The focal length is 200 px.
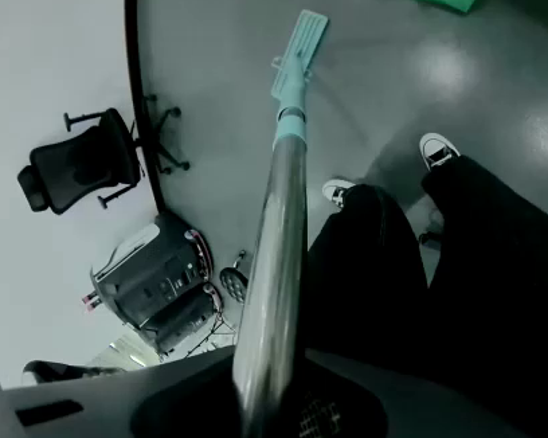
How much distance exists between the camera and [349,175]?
2.492 feet

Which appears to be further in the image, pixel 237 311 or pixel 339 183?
pixel 237 311

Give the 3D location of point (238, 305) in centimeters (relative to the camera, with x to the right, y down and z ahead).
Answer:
(-40.6, 98.4, 214.9)

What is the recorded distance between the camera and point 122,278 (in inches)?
55.48

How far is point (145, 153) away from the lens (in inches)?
67.65

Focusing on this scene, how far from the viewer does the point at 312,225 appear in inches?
38.73

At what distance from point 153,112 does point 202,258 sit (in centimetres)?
137.5

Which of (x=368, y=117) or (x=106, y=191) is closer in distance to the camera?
(x=368, y=117)

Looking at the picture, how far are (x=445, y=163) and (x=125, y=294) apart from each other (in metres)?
2.06

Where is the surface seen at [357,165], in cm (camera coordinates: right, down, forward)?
(31.2, -20.1, 72.3)

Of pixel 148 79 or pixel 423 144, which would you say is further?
pixel 148 79

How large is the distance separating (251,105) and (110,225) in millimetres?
1734

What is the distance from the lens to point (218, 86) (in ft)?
3.14

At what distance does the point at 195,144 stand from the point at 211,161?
18.8 centimetres

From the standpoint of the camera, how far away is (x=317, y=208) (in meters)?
0.92

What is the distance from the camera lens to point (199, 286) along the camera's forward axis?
230.7cm

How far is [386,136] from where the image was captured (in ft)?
2.02
